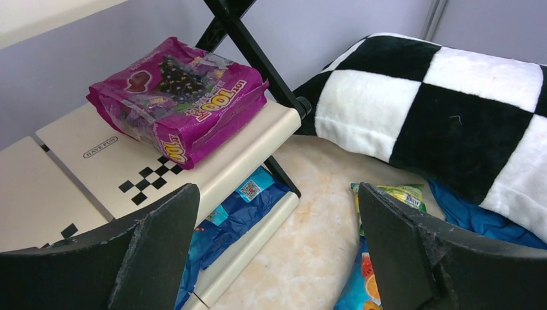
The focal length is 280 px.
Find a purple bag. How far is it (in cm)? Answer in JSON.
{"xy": [183, 99], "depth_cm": 29.5}
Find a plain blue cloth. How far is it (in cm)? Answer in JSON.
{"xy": [481, 221], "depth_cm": 44.6}
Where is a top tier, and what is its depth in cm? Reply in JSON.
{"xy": [29, 16], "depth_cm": 11.2}
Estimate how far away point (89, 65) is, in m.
0.443
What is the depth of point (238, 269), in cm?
44.3
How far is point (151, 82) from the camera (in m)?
0.311
